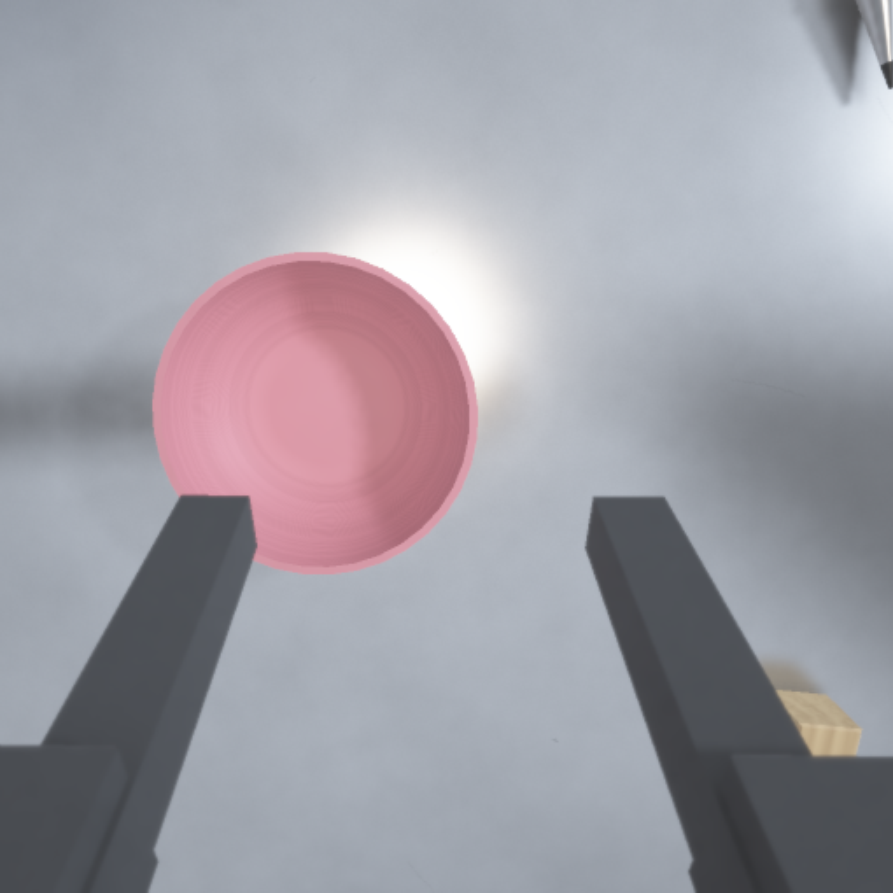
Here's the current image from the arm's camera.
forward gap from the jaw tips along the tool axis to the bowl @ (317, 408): 122 millimetres
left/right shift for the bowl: 40 millimetres left
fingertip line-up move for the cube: 159 millimetres right; 145 millimetres down
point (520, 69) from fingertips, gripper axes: 36 millimetres right; 80 millimetres up; 165 millimetres forward
